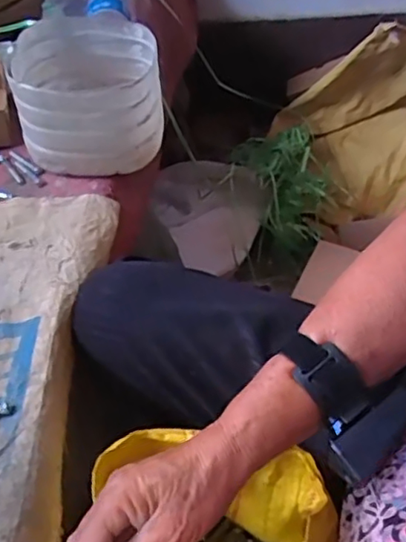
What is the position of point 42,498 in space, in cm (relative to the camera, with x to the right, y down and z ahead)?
(-12.0, 17.1, 44.6)

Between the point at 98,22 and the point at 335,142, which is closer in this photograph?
the point at 98,22

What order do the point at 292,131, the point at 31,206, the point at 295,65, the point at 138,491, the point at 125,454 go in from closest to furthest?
the point at 138,491
the point at 125,454
the point at 31,206
the point at 292,131
the point at 295,65

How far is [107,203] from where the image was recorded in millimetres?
651

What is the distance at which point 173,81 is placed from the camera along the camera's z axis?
1144 millimetres

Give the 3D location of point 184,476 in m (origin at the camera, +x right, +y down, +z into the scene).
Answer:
(-0.011, 0.127, 0.362)

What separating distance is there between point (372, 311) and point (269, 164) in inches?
30.75

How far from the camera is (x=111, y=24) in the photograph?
0.692 m

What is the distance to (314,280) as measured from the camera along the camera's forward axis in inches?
33.30

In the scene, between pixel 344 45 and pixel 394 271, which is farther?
pixel 344 45

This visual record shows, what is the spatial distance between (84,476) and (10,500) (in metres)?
0.103

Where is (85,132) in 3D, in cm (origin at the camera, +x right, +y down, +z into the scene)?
(-12.4, -14.7, 62.0)

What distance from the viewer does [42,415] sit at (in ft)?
1.574

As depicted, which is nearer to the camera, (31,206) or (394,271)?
(394,271)

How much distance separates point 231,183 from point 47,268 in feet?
1.948

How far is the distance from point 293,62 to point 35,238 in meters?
1.022

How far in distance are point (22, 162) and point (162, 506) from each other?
1.626 feet

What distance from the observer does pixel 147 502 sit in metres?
0.359

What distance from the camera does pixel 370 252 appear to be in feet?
1.341

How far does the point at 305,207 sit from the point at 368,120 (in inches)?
10.38

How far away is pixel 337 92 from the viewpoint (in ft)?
3.858

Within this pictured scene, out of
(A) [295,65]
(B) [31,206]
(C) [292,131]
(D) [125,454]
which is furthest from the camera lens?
(A) [295,65]

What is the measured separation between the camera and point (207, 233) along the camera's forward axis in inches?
42.55
